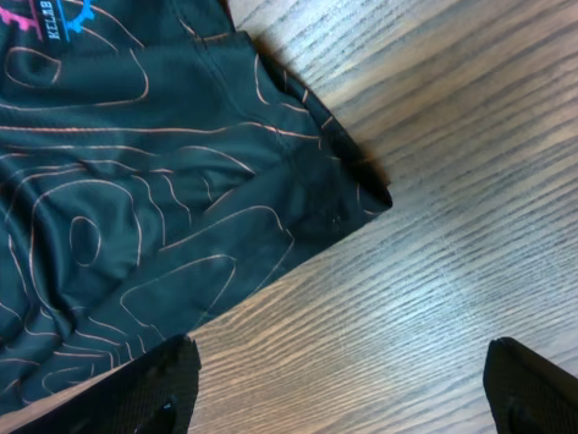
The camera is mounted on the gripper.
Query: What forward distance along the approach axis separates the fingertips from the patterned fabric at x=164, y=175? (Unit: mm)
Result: Roughly 98 mm
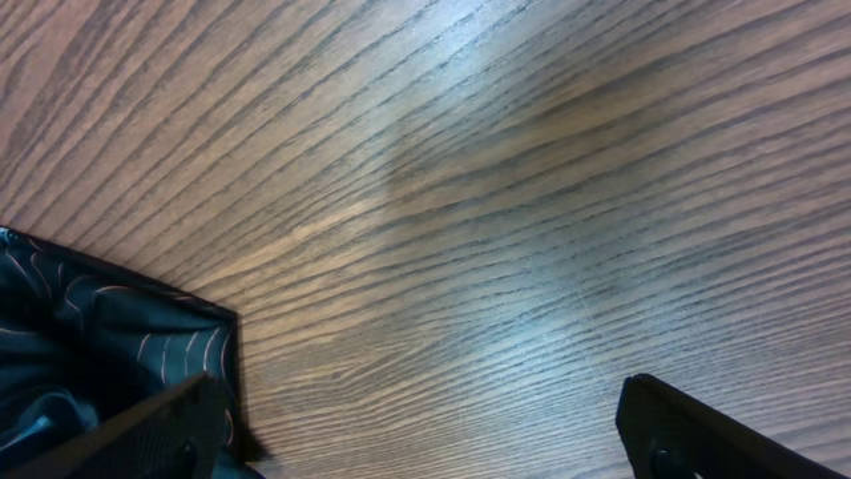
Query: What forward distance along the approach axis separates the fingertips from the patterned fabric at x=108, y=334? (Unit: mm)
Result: Roughly 101 mm
